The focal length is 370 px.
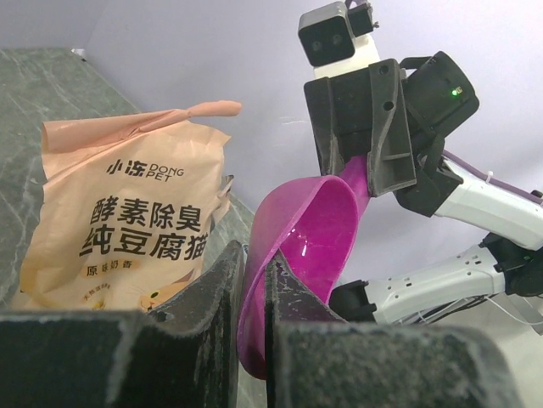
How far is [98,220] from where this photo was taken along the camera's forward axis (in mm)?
288

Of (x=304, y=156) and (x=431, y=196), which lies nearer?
(x=431, y=196)

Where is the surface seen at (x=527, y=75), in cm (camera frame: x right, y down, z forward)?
(46.4, -23.3, 65.8)

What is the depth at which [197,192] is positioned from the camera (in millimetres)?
338

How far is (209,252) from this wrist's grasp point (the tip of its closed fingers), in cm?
51.5

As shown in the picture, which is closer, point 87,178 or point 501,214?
point 87,178

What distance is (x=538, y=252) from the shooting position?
491 millimetres

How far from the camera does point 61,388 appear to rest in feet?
0.098

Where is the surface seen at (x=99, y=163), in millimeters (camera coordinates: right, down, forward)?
(-119, -28, 252)

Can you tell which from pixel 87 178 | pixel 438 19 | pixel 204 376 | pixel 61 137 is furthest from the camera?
pixel 438 19

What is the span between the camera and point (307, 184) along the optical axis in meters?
0.169

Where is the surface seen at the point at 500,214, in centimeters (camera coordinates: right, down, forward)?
(28.7, 1.3, 45.5)

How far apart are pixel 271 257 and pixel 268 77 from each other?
0.703 metres

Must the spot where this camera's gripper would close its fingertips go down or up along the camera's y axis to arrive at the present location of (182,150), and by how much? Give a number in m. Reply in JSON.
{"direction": "up", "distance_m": 0.063}

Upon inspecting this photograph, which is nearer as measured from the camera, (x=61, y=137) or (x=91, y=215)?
(x=61, y=137)

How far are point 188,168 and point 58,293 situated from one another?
141 mm

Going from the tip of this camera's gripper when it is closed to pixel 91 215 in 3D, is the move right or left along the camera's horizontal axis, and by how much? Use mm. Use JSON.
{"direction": "left", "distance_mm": 130}

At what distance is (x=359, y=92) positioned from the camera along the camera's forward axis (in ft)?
0.990

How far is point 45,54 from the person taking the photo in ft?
2.329

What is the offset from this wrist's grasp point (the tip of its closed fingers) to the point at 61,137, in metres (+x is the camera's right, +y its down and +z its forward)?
(-0.125, -0.060, 0.079)

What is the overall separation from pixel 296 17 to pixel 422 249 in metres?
0.571

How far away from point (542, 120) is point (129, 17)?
85.7cm

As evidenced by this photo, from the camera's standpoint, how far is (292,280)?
0.330ft

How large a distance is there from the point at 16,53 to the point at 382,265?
87.3cm

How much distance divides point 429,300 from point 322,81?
0.398 m

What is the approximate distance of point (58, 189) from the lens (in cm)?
22.9

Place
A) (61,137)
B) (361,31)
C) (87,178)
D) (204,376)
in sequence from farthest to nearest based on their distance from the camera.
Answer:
(361,31) > (87,178) > (61,137) > (204,376)
